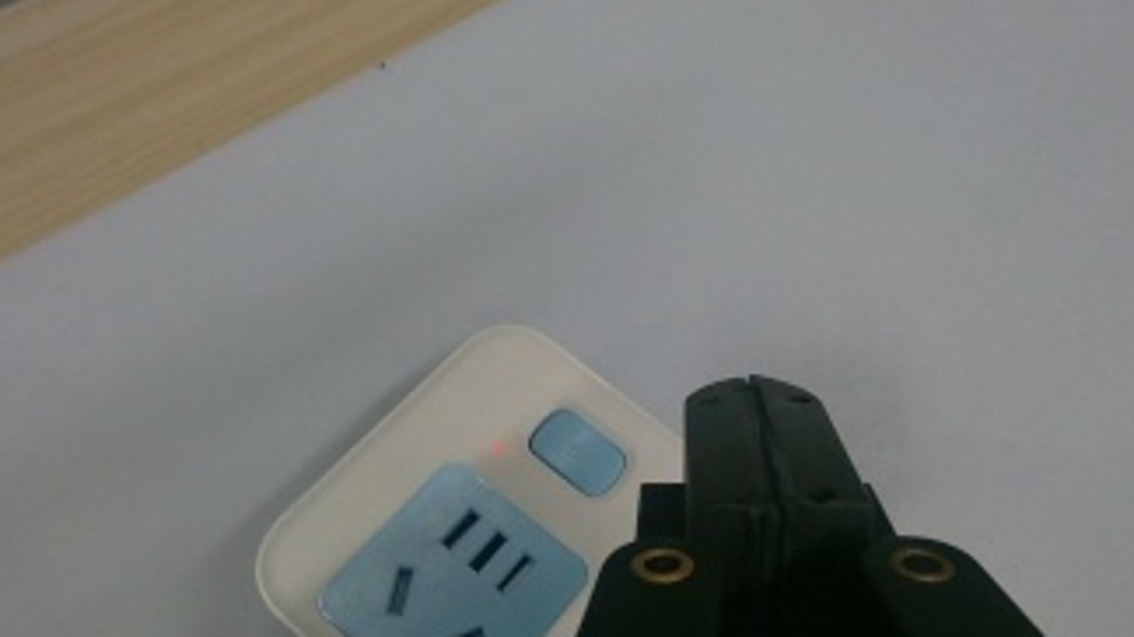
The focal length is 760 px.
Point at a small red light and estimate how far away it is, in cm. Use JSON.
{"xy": [498, 446], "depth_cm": 14.5}
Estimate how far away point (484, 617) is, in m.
0.13
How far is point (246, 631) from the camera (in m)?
0.15
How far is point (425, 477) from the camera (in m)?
0.14
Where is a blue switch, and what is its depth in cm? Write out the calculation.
Position in the image: (572, 449)
Edge pixels: (544, 423), (615, 480)
Size in pixels = √((615 − 544)² + (480 − 423)²) = 91 px
Actual size ≈ 1.8 cm
Distance from the camera = focal length × actual size ÷ size in pixels = 760 × 1.8 ÷ 91 = 15.0 cm
